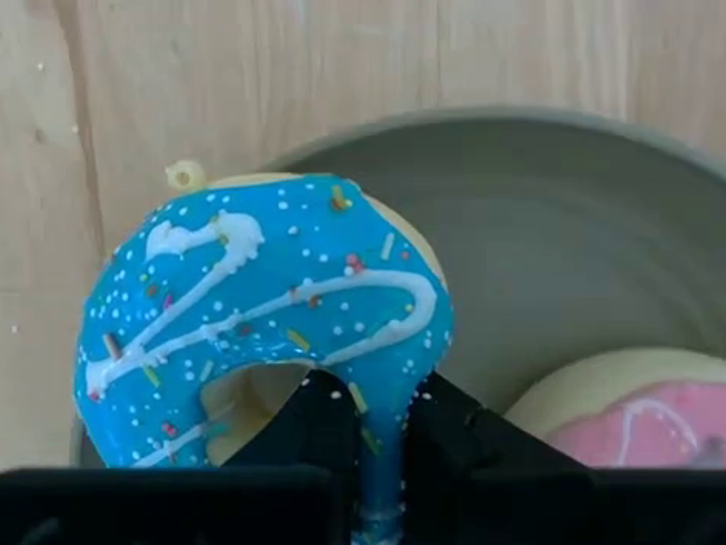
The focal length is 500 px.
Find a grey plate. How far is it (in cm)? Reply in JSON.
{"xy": [614, 247], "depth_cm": 12.6}
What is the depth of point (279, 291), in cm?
8.3
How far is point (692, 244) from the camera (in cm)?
12.7
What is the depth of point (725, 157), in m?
0.12
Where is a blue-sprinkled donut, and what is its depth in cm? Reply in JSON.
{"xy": [269, 271], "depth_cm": 8.3}
